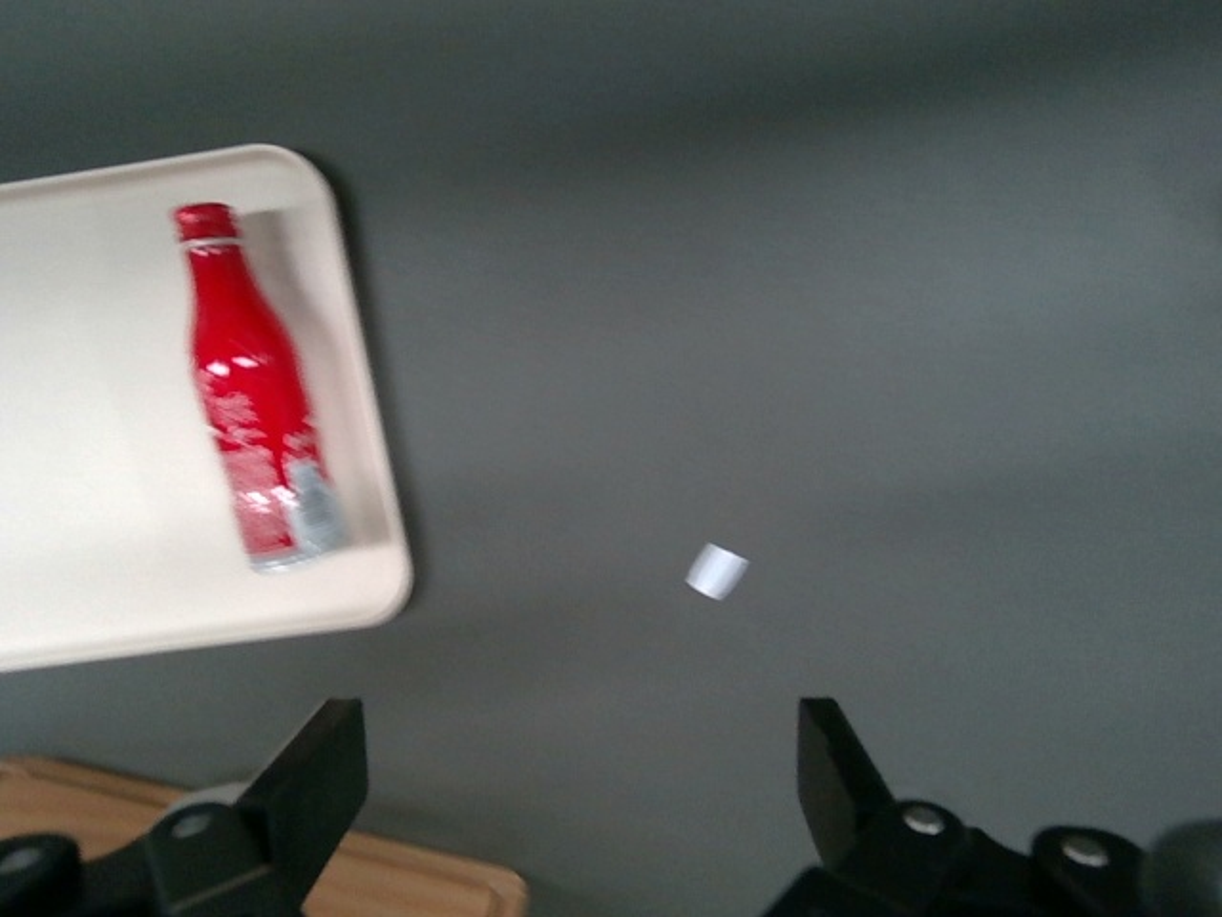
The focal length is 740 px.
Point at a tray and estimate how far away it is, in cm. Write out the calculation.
Pixel: (121, 549)
Opposite edges: (150, 163), (209, 645)
Size in the image = sqrt((209 - 150)^2 + (645 - 163)^2) = 486 px
Real size: about 27.4 cm
Depth = focal length * real size / size in the image = 740 * 27.4 / 486 = 41.7 cm
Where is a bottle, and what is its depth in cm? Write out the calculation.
Pixel: (243, 358)
Opposite edges: (198, 204), (299, 560)
Size in the image = sqrt((299 - 198)^2 + (560 - 204)^2) = 370 px
Real size: about 19.2 cm
Depth = focal length * real size / size in the image = 740 * 19.2 / 370 = 38.4 cm
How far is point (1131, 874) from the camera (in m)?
0.08
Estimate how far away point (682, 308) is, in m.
0.40
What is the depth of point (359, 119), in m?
0.38
